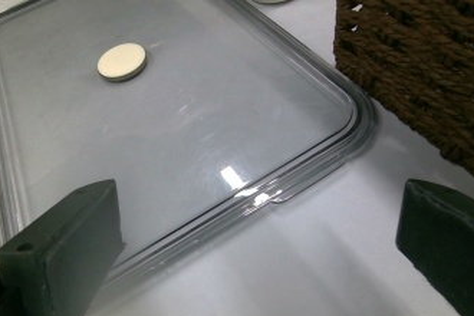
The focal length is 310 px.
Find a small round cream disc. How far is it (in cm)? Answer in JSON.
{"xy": [122, 62], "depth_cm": 21.6}
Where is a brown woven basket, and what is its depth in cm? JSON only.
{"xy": [440, 55], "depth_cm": 12.5}
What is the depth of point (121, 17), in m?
0.26
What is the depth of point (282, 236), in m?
0.14
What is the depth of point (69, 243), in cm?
6.7
